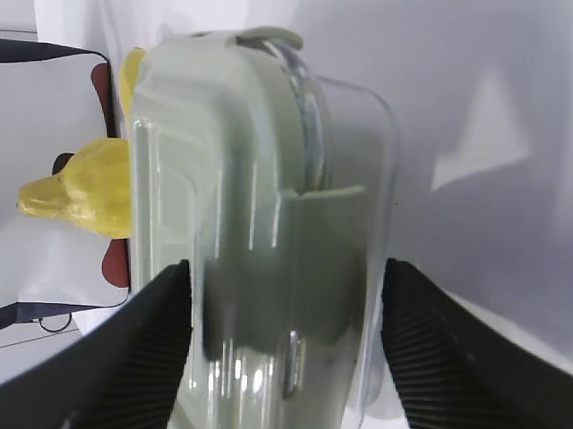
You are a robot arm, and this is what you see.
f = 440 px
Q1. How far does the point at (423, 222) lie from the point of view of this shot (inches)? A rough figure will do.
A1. Approximately 5 in.

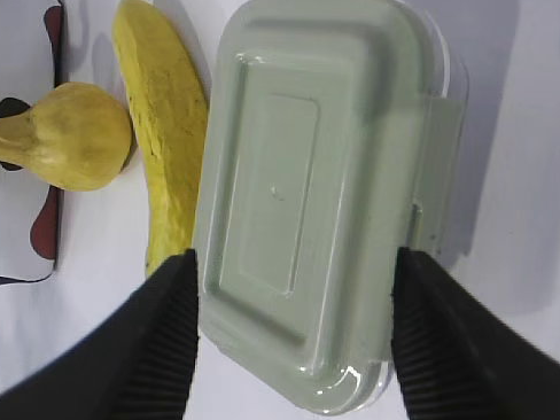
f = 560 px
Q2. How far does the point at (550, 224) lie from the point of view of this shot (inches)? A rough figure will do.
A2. Approximately 8 in.

